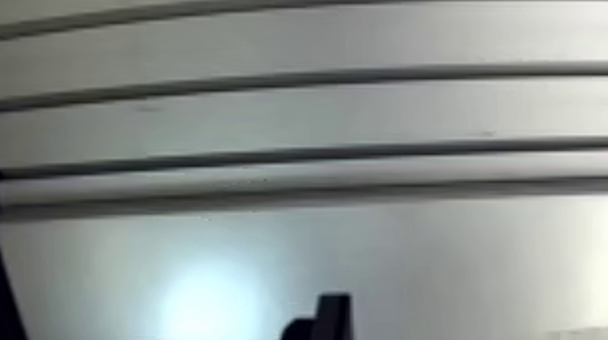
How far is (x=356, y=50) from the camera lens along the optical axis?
1.516 ft

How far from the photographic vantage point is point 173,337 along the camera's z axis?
541 millimetres

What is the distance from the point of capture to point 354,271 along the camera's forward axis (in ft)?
1.661

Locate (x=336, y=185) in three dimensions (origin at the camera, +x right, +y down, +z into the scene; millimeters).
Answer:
(21, 10, 497)

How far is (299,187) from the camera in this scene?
499 mm

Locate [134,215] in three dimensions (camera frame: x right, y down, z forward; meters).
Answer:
(-0.115, 0.030, 0.505)

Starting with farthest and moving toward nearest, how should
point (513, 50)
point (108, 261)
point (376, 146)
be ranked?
point (108, 261), point (376, 146), point (513, 50)

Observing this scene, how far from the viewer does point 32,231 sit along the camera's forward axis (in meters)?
0.517

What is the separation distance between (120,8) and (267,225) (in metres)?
0.170

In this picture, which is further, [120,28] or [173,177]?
[173,177]

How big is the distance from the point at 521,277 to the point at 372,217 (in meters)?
0.111

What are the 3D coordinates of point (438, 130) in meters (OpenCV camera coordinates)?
(0.084, -0.025, 0.477)

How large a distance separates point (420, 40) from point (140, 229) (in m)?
0.222

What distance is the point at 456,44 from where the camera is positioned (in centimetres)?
45.5

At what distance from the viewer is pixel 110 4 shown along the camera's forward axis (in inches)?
18.24

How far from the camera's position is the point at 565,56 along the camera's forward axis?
1.478ft

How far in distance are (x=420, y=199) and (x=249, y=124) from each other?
0.390 ft

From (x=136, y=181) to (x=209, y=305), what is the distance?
0.100 m

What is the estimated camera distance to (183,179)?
1.662 ft

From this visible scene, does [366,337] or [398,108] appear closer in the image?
[398,108]

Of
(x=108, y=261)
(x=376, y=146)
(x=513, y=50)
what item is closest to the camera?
(x=513, y=50)

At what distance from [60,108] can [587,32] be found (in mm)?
343

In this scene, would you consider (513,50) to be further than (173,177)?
No
